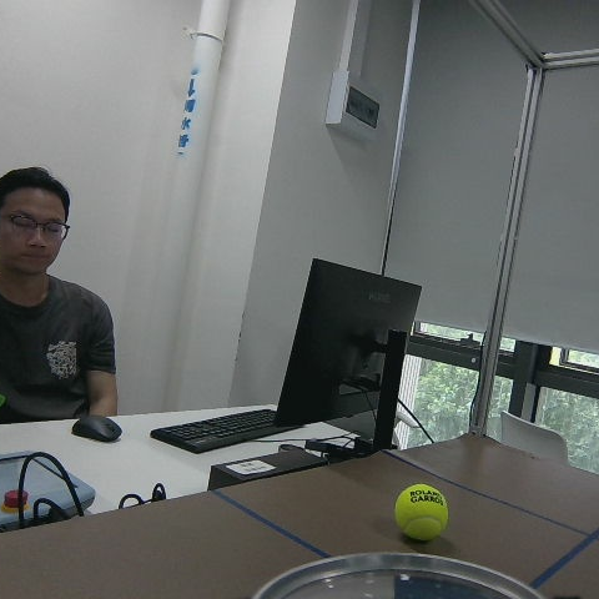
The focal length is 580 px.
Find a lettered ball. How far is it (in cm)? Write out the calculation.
Pixel: (419, 511)
Edges: (394, 512), (447, 512)
Size in the image = 447 - 394 = 53 px
True size ≈ 6.6 cm
Depth = focal length · true size / size in the image = 580 · 6.6 / 53 = 72.2 cm
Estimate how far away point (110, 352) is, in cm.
166.7
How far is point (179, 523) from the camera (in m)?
0.672
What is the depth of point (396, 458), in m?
1.086
